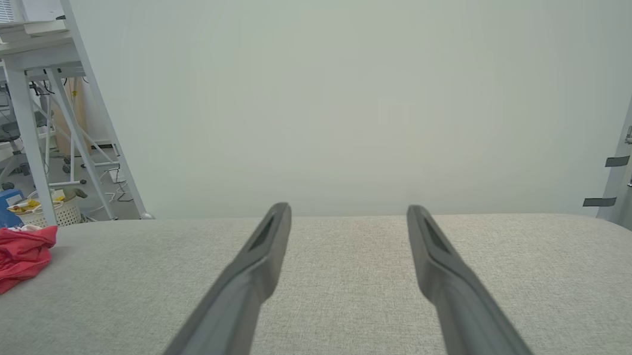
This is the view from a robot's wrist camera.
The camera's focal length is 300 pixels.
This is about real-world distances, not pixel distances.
**How far is the spot at pixel (66, 177) to the spot at pixel (226, 179)?**
224.5 centimeters or so.

**Compute the depth of the spot at pixel (226, 179) in camera coordinates.**
The camera is 78.1 centimeters from the spot at pixel (226, 179).

**What's the distance to the spot at pixel (301, 193) from the camera position?**
74.0 centimeters from the camera.

